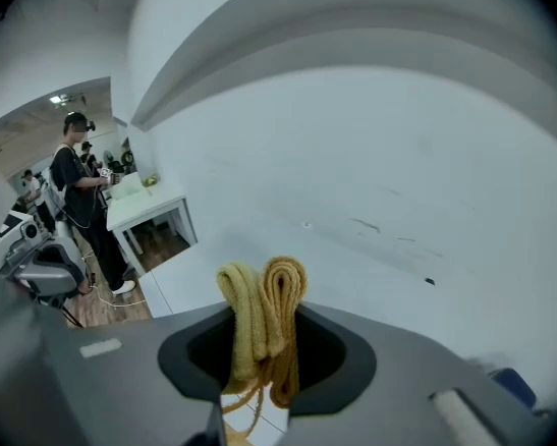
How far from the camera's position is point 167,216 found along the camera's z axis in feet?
5.944

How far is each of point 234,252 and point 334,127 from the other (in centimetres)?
33.9

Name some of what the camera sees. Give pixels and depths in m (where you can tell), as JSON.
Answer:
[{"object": "person", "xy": [80, 201]}, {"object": "cloth", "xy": [266, 317], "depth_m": 0.078}, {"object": "white table", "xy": [149, 211], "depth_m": 0.906}]

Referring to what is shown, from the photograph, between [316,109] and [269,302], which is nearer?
[269,302]

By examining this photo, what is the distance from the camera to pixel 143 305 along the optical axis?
1.017 meters

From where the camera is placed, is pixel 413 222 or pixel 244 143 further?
pixel 244 143

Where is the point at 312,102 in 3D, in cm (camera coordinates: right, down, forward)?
(8.2, -28.5, 31.0)

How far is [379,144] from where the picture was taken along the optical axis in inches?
10.53

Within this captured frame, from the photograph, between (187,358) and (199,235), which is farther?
(199,235)

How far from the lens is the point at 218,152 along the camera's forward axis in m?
0.604

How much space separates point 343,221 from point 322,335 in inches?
14.22

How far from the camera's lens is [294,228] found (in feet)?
1.062

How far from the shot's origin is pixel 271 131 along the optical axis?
0.412 m

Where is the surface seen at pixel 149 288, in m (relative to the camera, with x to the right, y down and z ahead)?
(-0.199, 0.101, 0.181)

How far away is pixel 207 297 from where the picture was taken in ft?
0.597

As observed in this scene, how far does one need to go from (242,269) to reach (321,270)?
16.9 cm

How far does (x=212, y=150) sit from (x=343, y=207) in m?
0.599

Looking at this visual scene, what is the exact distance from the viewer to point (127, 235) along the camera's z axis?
1.648 meters
